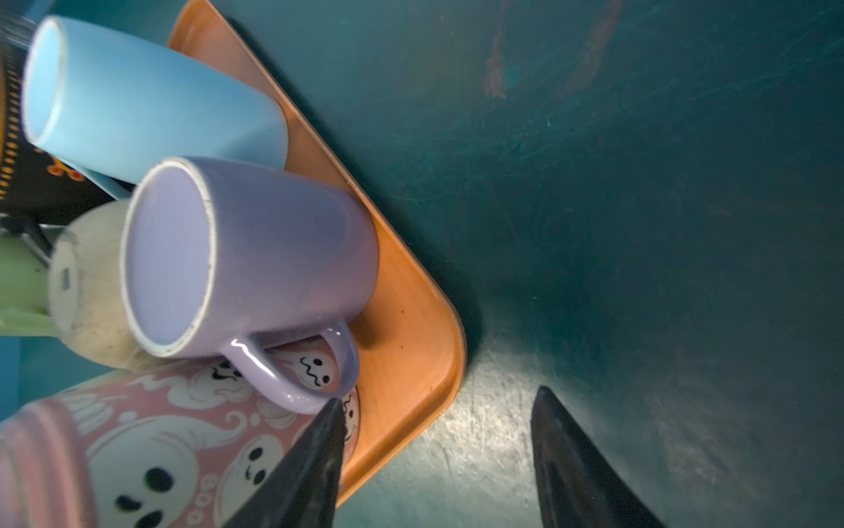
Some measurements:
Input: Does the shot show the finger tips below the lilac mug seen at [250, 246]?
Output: yes
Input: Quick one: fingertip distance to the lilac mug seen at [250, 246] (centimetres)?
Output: 8.2
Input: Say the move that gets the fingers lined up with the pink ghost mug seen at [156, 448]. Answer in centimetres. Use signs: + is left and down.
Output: (+8.7, +1.3)
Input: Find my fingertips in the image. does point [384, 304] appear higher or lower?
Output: higher
